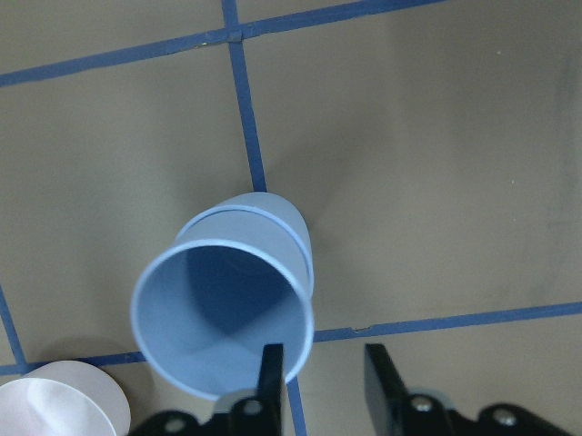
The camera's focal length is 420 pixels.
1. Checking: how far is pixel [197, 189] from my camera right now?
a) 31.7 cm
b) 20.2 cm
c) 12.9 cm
a
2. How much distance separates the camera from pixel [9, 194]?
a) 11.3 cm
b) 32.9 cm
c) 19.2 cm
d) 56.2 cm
b
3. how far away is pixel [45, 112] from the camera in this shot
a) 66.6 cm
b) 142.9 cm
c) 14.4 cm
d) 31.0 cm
d
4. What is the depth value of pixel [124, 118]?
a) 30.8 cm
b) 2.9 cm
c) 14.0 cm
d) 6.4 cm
a
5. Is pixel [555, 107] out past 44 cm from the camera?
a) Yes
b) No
b
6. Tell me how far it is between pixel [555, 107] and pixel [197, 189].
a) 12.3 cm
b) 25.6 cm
b
